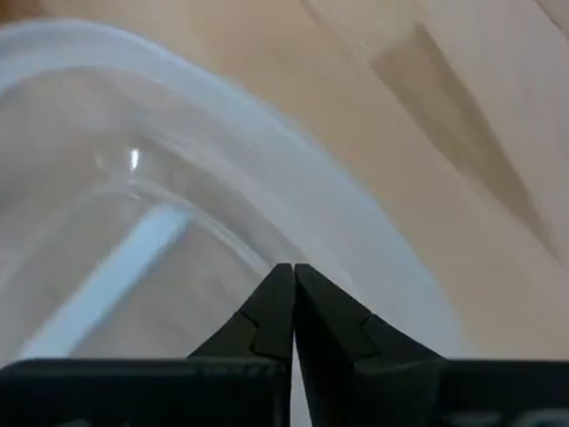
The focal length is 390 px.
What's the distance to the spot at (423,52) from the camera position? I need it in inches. 6.4 in
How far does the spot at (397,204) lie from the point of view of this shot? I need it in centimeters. 15.6 cm
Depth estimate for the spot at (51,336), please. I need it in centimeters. 12.9 cm
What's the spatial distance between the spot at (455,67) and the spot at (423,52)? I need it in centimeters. 1.5 cm
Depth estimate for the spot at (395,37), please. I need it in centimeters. 16.0 cm
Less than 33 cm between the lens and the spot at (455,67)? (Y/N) Y
